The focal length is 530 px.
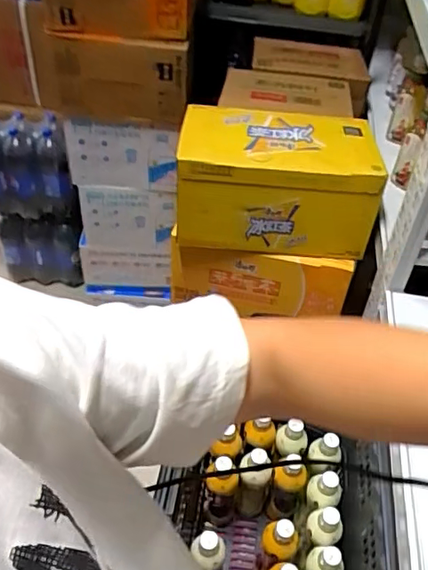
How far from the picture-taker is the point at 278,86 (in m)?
1.318

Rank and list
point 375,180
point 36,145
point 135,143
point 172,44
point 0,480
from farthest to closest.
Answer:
point 36,145, point 135,143, point 172,44, point 375,180, point 0,480

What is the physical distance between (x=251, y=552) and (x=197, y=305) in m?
0.906

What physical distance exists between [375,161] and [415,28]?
75.5 cm

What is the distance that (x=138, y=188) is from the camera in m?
1.610

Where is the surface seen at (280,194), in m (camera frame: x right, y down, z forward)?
(0.131, -0.176, 1.029)

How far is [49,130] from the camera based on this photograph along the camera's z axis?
71.20 inches

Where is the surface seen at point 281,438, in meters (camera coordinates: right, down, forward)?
(0.134, 0.305, 1.025)

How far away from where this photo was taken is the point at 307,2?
1.662 meters

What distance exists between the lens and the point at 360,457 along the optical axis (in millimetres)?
945

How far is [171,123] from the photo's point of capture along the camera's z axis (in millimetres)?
1418

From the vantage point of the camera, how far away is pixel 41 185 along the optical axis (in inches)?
73.05

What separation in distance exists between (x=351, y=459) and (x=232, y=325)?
2.469 ft

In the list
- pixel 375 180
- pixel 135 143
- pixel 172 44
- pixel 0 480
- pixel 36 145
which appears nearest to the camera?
pixel 0 480

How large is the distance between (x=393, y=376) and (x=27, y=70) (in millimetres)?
1894

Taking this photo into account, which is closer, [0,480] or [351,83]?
[0,480]

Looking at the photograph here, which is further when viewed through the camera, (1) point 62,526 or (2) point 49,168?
(2) point 49,168

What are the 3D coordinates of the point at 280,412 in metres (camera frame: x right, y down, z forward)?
(0.046, 0.087, 0.354)

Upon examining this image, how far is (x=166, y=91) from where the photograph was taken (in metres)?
1.379

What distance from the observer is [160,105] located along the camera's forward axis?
55.26 inches

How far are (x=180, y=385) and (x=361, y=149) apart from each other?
3.018 feet

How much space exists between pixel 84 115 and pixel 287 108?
602 millimetres

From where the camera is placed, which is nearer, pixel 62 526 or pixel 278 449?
pixel 62 526
